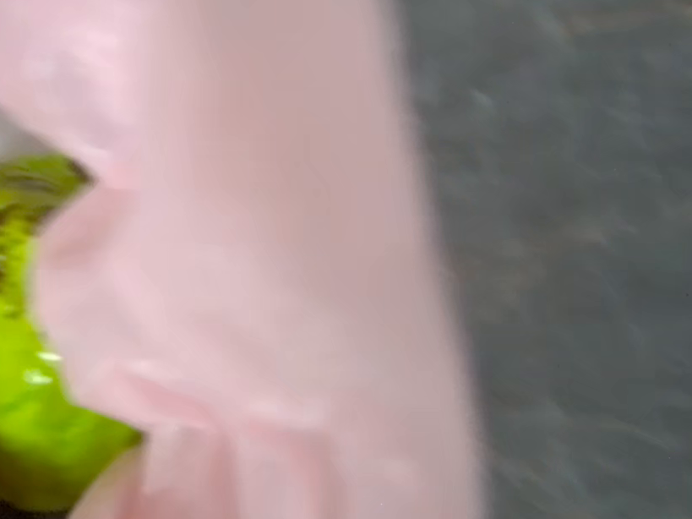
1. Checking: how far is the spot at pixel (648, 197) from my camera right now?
0.163 meters
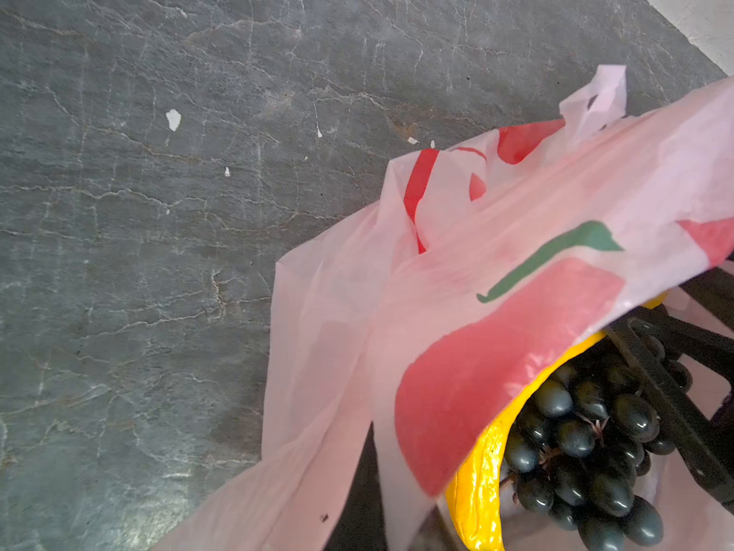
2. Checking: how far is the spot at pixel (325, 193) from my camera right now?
0.174 meters
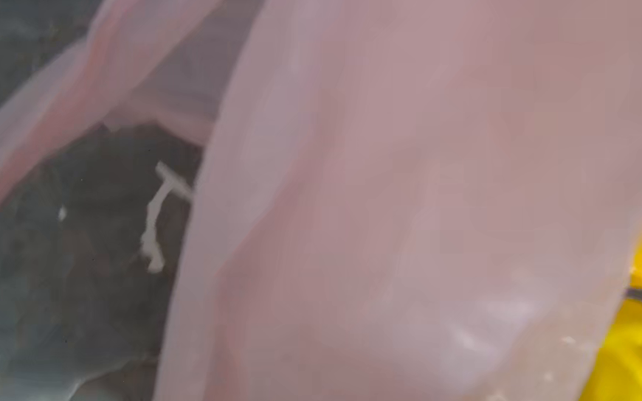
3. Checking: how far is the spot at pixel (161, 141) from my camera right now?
0.128 meters
